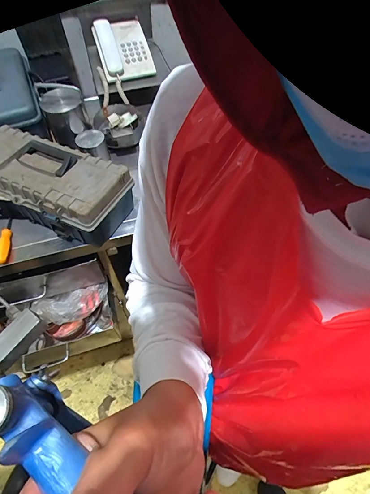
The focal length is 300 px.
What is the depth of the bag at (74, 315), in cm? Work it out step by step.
Edge pixels: (31, 309), (108, 288)
Real size across the line of sight ≈ 22.2 cm
Apparent size = √((108 - 31)² + (309 - 288)²) = 80 px
Distance = focal length × real size / apparent size = 300 × 22.2 / 80 = 83.2 cm
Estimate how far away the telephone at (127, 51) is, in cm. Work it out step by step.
Edge pixels: (104, 19), (123, 81)
Real size across the line of sight ≈ 19.3 cm
Apparent size = √((123 - 104)² + (81 - 19)²) = 65 px
Distance = focal length × real size / apparent size = 300 × 19.3 / 65 = 89.1 cm
